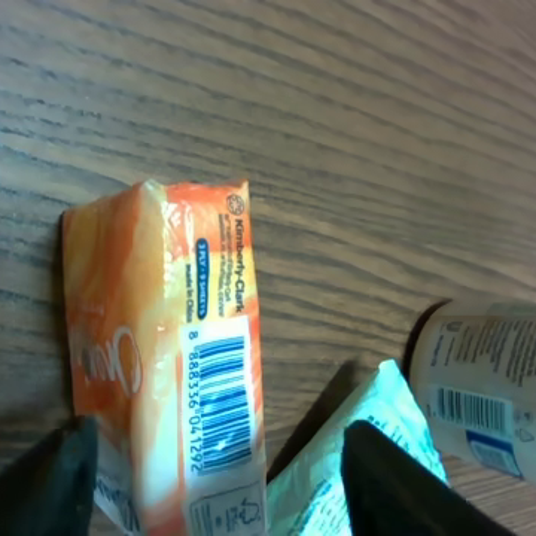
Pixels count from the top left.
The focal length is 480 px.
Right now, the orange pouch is 30 millimeters from the gripper tips.
